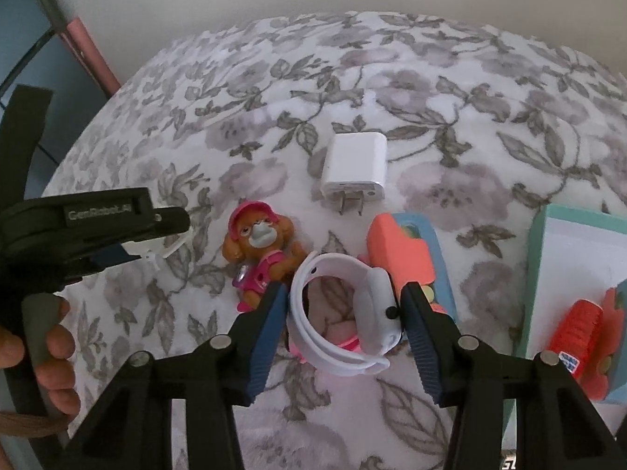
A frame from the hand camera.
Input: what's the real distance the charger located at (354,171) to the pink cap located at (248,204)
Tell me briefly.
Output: I'd say 6.9 centimeters.
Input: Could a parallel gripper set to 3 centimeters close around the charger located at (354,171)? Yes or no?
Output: no
